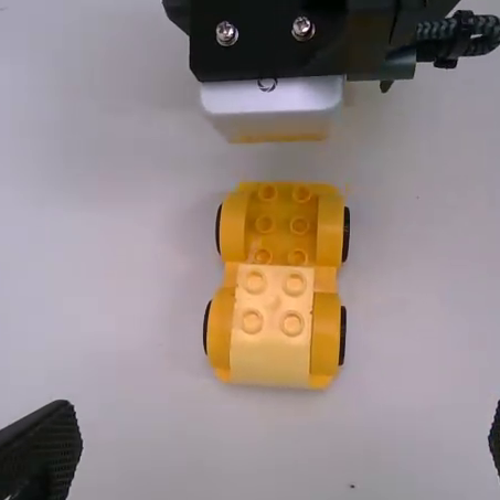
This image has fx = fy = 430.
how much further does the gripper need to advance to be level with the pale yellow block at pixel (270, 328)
That'd be 0.07m.

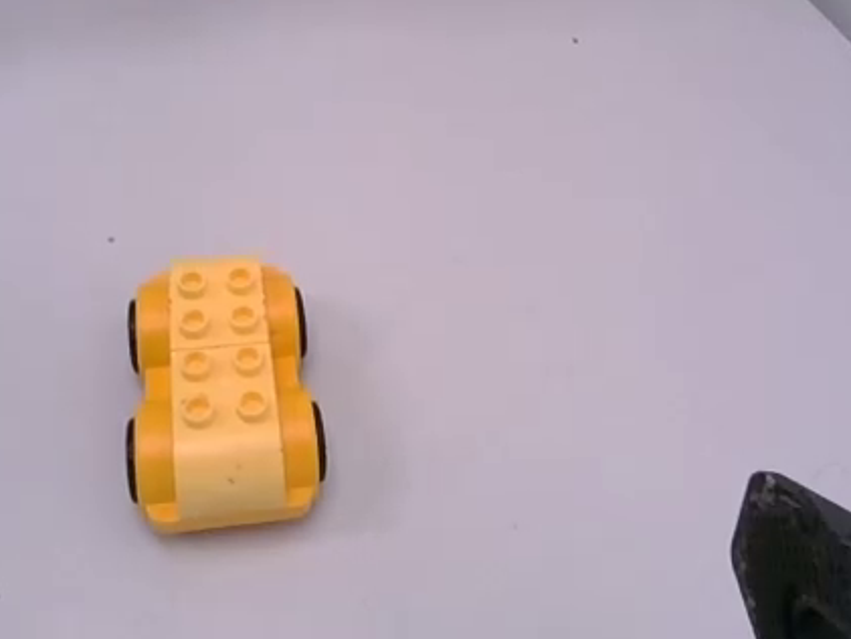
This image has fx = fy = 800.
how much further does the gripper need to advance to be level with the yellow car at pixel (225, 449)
That'd be 0.11m.

